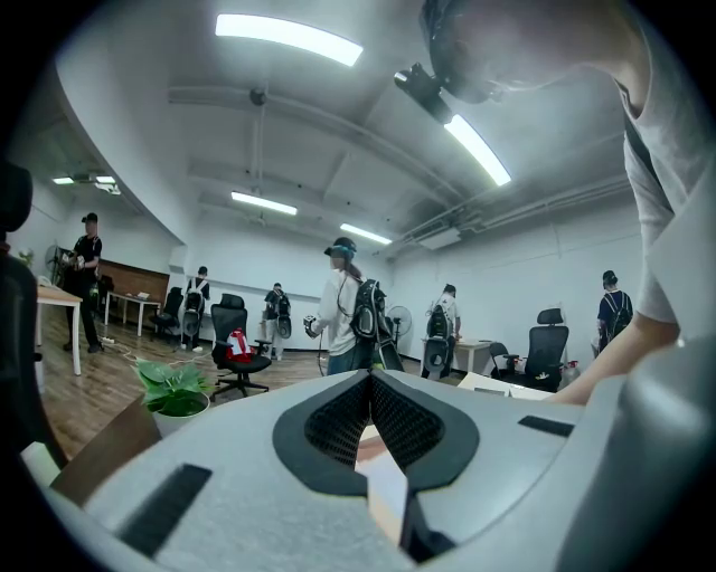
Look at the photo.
Query: Between pixel (251,183) and pixel (276,282), how much farther out is the latter? Reply in plain English.
Result: Pixel (276,282) is 1.27 m farther back.
Query: Along the viewing direction, how far away is pixel (336,230)? Reply in plain English.
Result: Close to 4.25 m.
Query: please estimate depth for pixel (489,280)
Reply in plain English.
Result: Depth: 2.88 m.
Query: How far do you reckon pixel (506,265) is from pixel (331,149)? Reply in plain English.
Result: I get 3.63 m.
